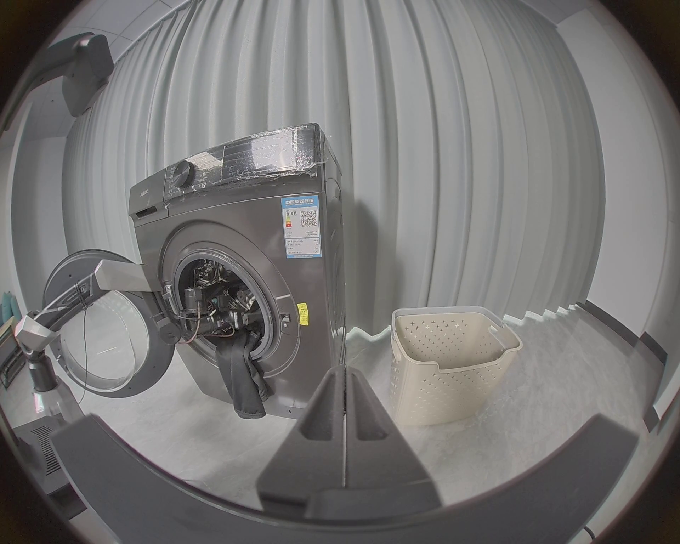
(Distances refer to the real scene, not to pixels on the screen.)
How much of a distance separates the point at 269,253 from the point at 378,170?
2.104 ft

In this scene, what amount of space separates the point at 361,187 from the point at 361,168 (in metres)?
0.089

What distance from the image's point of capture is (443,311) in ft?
1.992

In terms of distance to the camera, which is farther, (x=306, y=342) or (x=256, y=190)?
(x=306, y=342)

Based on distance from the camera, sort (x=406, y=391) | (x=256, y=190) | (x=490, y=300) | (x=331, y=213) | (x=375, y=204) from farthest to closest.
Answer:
(x=490, y=300) → (x=375, y=204) → (x=406, y=391) → (x=331, y=213) → (x=256, y=190)

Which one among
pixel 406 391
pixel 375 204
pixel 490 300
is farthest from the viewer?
pixel 490 300

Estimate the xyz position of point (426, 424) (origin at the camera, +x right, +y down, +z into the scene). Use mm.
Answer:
(294, 521, 484)

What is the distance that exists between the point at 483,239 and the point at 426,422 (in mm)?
878

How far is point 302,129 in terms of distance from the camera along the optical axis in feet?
0.854

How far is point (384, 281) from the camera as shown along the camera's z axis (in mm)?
906

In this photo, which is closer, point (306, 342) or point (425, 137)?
point (306, 342)

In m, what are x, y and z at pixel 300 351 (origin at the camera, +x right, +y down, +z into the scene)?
(-0.095, 0.189, 0.414)

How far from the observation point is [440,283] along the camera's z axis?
89.8 centimetres

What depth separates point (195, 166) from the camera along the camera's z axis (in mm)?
286

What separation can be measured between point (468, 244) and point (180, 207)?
1134 mm

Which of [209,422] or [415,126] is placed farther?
[415,126]

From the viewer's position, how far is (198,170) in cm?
28.7

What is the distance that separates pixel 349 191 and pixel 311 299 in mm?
622

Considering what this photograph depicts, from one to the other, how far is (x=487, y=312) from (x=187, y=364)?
1124mm

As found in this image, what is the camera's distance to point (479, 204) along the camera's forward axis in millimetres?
758

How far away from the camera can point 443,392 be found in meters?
0.424

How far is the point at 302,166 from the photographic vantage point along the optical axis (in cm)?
27.1

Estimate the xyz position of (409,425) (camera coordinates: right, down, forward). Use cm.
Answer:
(23.9, 53.3, 50.0)
